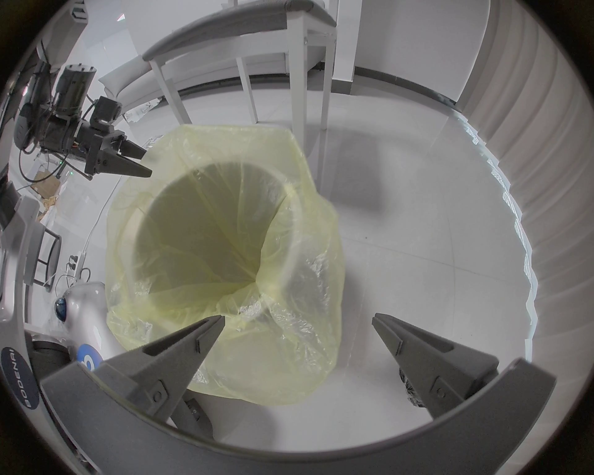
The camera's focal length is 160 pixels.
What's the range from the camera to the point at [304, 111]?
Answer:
Approximately 26.4 cm
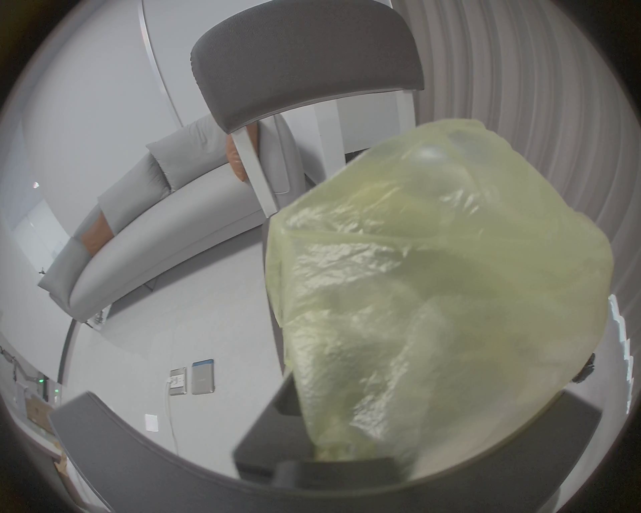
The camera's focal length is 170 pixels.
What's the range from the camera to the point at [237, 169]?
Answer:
Approximately 61.9 cm
